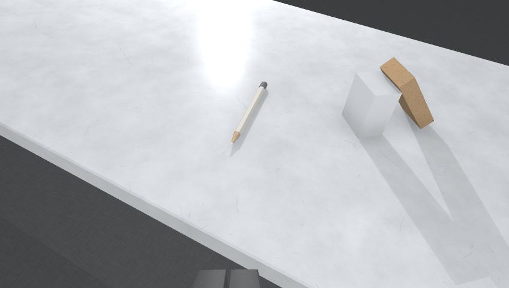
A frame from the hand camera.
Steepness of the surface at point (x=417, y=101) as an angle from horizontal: 90°
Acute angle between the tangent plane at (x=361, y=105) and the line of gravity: 0°
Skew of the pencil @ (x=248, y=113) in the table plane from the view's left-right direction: 72°
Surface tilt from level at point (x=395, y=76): 42°
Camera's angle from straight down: 46°
